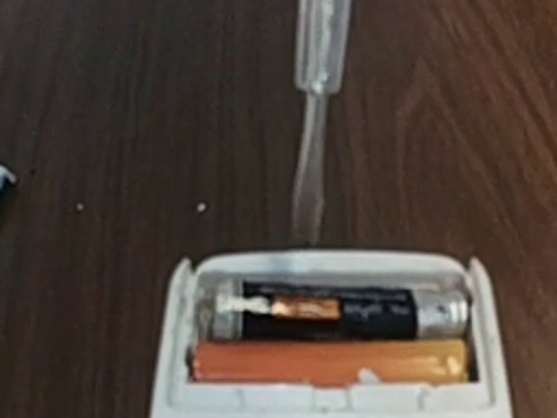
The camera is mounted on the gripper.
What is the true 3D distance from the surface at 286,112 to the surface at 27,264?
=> about 3.6 in
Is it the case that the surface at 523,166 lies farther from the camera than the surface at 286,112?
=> no
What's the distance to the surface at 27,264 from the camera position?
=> about 8.4 in
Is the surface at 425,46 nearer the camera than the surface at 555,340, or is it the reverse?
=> the surface at 555,340
